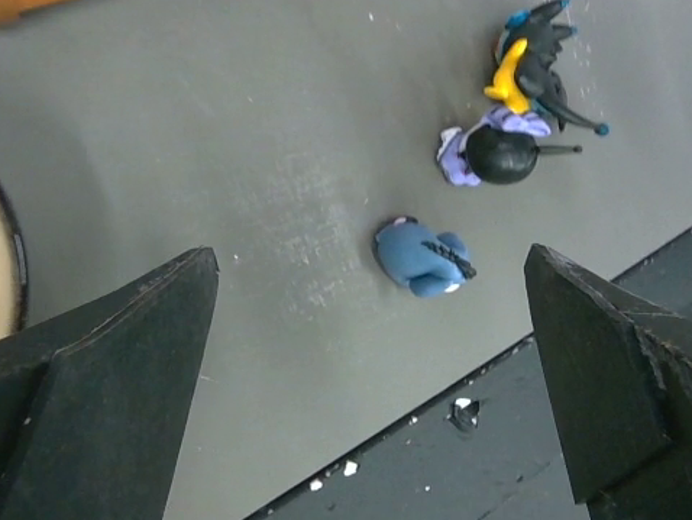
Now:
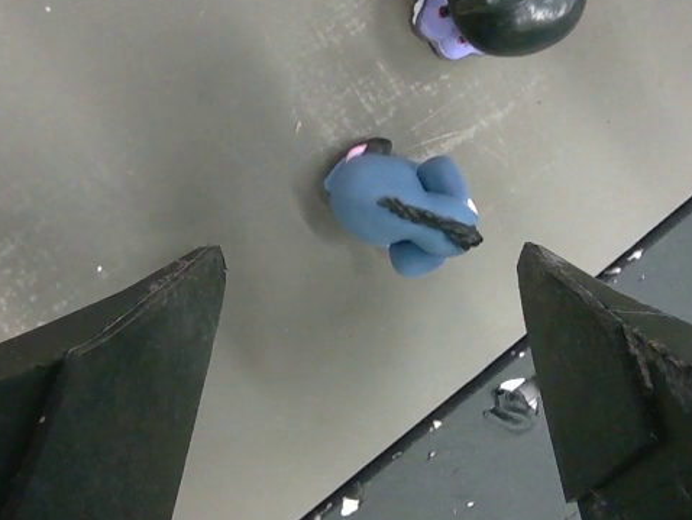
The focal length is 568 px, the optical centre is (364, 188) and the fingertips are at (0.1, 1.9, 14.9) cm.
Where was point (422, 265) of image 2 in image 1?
[436, 288]
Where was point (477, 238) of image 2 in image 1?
[473, 272]
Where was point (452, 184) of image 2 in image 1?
[458, 245]
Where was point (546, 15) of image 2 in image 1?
[518, 165]
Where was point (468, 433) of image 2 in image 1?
[432, 432]
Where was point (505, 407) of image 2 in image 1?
[459, 418]
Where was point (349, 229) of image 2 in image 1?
[388, 266]
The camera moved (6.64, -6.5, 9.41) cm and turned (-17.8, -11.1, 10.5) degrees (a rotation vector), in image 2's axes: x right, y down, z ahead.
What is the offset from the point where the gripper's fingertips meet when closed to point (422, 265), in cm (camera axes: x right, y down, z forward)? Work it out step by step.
Match in image 1: (436, 288)
Lens distortion: small
Without the rotation = (436, 288) rotated by (17.8, 11.1, -10.5) degrees = (554, 85)
Disparity in y = 85 - 265 = -180 px
Pixels from centre = 85 - 188 = -103 px
Depth = (focal length × move down - pixels from centre × move ahead) / disparity = (568 × (-6.5) - (-103) × 9.41) / (-180) = (-3692 - (-969.23)) / (-180) = -2722.77 / (-180) = 15.1 cm
Right of the camera = (x - centre x) × depth / focal length = (422 - 364) × 15.1 / 568 = 1.5 cm
Down from the camera = (y - centre y) × depth / focal length = (265 - 188) × 15.1 / 568 = 2.0 cm
Offset = (right, down, depth) - fingertips = (1.5, 2.0, 15.1) - (0.1, 1.9, 14.9) = (1.4, 0.1, 0.2) cm
Between the fingers? yes
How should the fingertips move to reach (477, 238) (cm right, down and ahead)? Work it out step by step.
Match in image 1: (473, 272)
Lens distortion: small
Without the rotation = (473, 272) rotated by (17.8, 11.1, -10.5) degrees = (593, 61)
Disparity in y = 61 - 238 = -177 px
Pixels from centre = 61 - 188 = -127 px
Depth = (focal length × move down - pixels from centre × move ahead) / disparity = (568 × (-6.5) - (-127) × 9.41) / (-177) = (-3692 - (-1195.07)) / (-177) = -2496.93 / (-177) = 14.1 cm
Right of the camera = (x - centre x) × depth / focal length = (477 - 364) × 14.1 / 568 = 2.8 cm
Down from the camera = (y - centre y) × depth / focal length = (238 - 188) × 14.1 / 568 = 1.2 cm
Offset = (right, down, depth) - fingertips = (2.8, 1.2, 14.1) - (0.1, 1.9, 14.9) = (2.7, -0.7, -0.8) cm
Between the fingers? maybe
